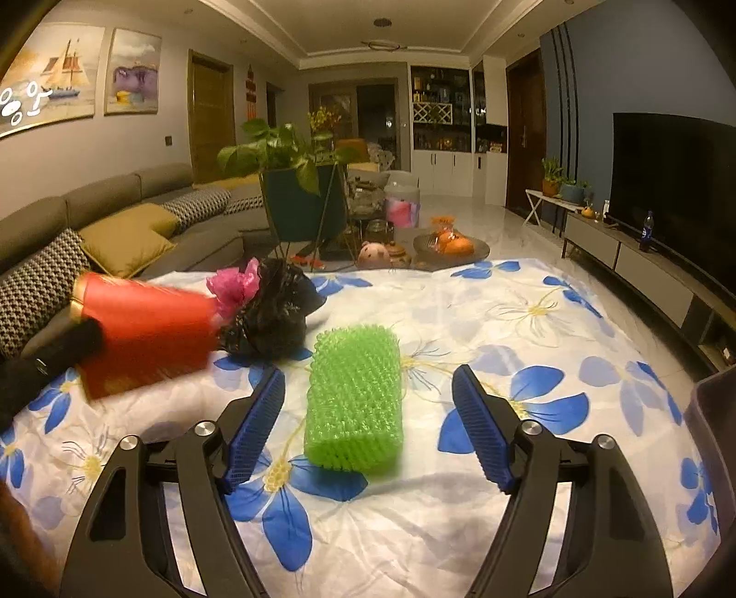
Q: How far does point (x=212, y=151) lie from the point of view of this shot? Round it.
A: 247 centimetres
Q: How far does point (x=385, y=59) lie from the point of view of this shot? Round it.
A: 345 centimetres
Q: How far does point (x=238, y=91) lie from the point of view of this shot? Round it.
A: 264 centimetres
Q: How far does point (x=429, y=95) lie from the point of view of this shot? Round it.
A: 383 centimetres
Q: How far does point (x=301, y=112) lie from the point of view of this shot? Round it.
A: 420 centimetres
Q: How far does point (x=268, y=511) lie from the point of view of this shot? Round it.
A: 12 centimetres
